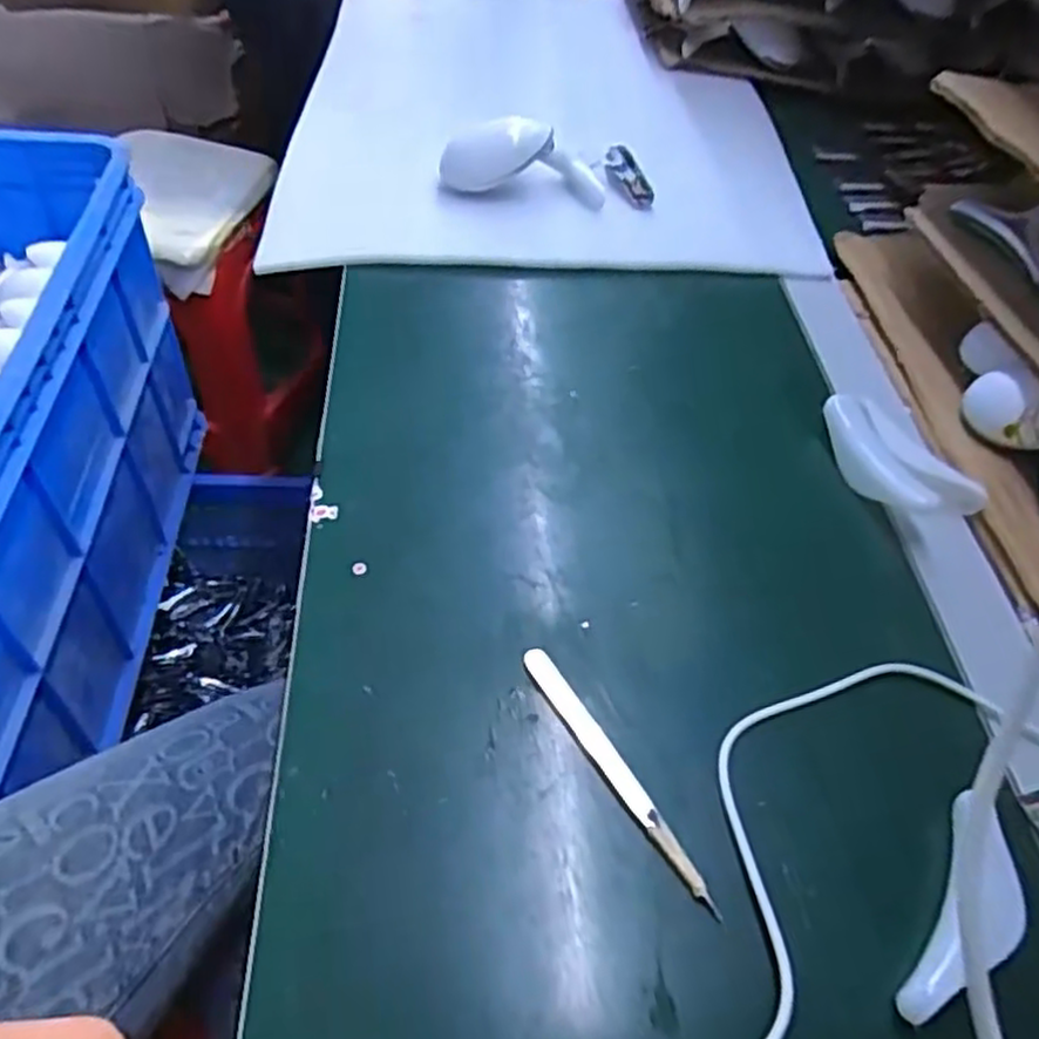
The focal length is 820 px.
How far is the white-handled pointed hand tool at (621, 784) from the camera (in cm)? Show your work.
Edges: (527, 650), (721, 916)
True span across the view ≈ 13.3 cm
Span in pixels = √((721 - 527)² + (916 - 650)²) = 329 px
Depth = focal length · true span / span in pixels = 820 · 13.3 / 329 = 33.1 cm
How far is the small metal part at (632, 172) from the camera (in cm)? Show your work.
Edges: (609, 146), (647, 209)
True span across the view ≈ 5.5 cm
Span in pixels = √((647 - 609)² + (209 - 146)²) = 74 px
Depth = focal length · true span / span in pixels = 820 · 5.5 / 74 = 60.9 cm
